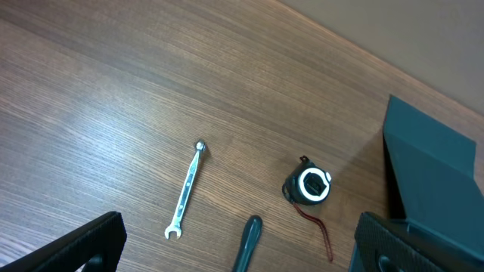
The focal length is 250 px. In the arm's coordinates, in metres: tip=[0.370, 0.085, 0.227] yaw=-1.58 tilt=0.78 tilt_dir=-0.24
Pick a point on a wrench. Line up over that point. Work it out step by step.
Wrench: at (174, 227)
Where the gripper would land: (199, 215)
Gap right in the picture ≈ -0.030 m
Gap up in the picture ≈ -0.016 m
Picture right, in the arm's axes = (cos(yaw), sin(yaw)) = (cos(-1.58), sin(-1.58)) = (-0.009, -1.000)
Picture up, in the arm's axes = (-sin(yaw), cos(yaw)) = (1.000, -0.009)
Move = gap right * picture right + gap up * picture up = -0.030 * (-0.009, -1.000) + (-0.016) * (1.000, -0.009) = (-0.016, 0.030) m
Target = tip + move = (0.370, 0.085) + (-0.016, 0.030) = (0.354, 0.115) m
Distance to move = sqrt((-0.016)^2 + 0.030^2) = 0.034 m
Lined up before the move (within 0.02 m)? 0.034 >= 0.02, so no
